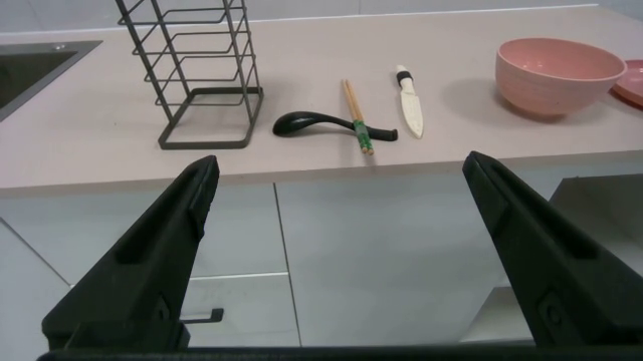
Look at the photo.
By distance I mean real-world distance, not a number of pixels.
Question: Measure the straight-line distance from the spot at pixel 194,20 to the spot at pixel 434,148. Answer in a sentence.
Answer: It's about 70.9 centimeters.

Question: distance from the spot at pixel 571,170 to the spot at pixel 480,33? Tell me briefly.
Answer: Approximately 43.6 centimeters.

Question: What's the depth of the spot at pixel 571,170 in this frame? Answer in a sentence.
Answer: Its depth is about 42.7 centimeters.

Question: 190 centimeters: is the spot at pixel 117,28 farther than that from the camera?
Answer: no

